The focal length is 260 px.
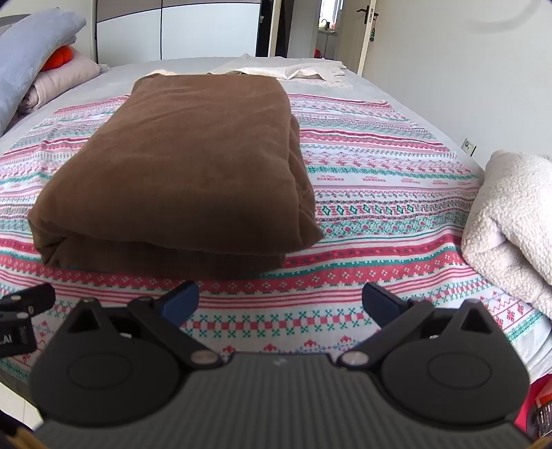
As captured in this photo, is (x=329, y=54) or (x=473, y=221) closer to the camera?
(x=473, y=221)

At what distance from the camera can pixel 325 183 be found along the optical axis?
0.326m

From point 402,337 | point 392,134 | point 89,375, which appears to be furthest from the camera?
point 392,134

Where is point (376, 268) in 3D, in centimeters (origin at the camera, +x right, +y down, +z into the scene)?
(9.1, 4.1, 22.8)

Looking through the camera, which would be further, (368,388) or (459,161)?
(459,161)

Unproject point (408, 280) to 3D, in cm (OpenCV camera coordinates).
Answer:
(12.2, 5.3, 21.9)

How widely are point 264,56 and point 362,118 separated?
184.3cm

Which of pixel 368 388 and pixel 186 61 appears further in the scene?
pixel 186 61

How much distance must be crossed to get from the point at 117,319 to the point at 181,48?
244.0 centimetres

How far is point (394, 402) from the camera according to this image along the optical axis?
0.042m

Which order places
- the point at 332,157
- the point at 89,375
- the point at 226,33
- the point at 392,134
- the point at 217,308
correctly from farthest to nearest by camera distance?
1. the point at 226,33
2. the point at 392,134
3. the point at 332,157
4. the point at 217,308
5. the point at 89,375

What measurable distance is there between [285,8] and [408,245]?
3.783m

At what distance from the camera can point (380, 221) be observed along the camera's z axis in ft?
0.916

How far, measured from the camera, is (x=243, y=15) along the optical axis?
1.598m

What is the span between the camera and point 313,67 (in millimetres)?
946

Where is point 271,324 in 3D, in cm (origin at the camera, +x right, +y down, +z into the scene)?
(-0.6, 7.4, 18.1)

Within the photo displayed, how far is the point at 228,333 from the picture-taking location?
0.172 metres

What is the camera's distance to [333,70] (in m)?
1.016

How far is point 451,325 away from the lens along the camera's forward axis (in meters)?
0.063

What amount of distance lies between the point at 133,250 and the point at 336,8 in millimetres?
5030

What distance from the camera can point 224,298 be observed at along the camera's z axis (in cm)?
19.2

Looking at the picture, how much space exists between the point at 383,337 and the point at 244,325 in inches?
5.22

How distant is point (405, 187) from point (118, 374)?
387 millimetres
